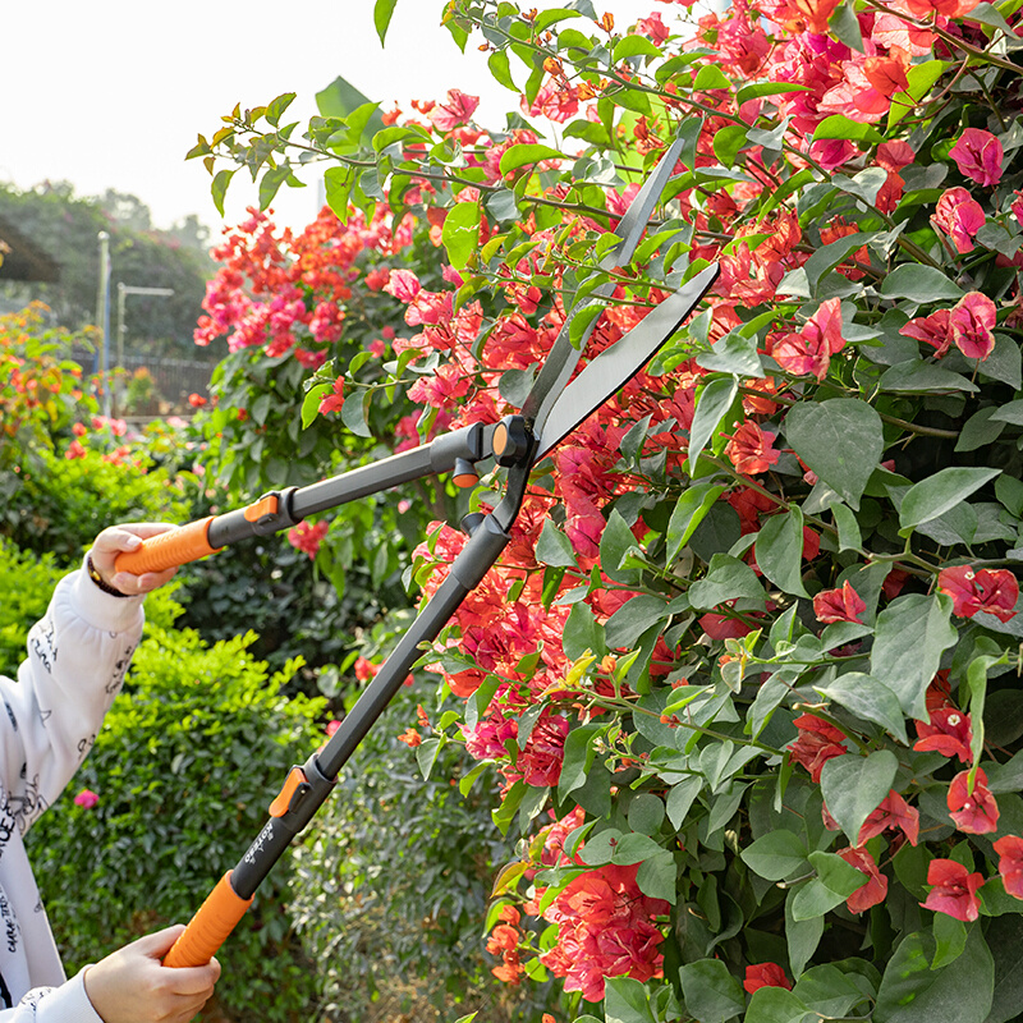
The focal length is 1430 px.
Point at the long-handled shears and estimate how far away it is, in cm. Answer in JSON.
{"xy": [468, 569], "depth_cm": 109.9}
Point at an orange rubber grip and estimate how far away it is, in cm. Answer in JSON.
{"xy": [169, 549], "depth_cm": 151.4}
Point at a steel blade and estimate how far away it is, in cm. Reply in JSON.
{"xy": [611, 258], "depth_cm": 107.5}
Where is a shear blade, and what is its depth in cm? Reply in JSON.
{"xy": [620, 361], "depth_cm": 102.8}
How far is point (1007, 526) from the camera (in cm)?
95.4
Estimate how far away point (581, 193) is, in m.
1.178
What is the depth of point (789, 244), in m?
1.038
